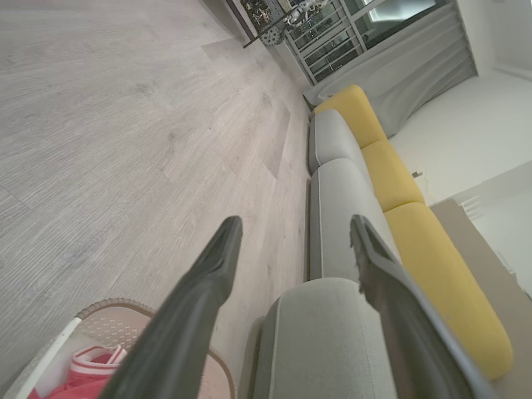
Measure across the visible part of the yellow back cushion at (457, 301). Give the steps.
True size ≈ 113.6 cm
Endpoints: (397, 206), (503, 373)
Size in pixels = √((503 - 397)² + (373 - 206)²) = 198 px
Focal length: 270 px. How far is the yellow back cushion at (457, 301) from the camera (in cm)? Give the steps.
Distance from the camera = focal length · true size / size in pixels = 270 · 113.6 / 198 = 154.9 cm
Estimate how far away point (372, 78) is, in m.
3.319
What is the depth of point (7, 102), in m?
0.482
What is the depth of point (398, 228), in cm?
189.2
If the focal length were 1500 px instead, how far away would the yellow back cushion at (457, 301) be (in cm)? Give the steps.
Distance from the camera = focal length · true size / size in pixels = 1500 · 113.6 / 198 = 860.6 cm
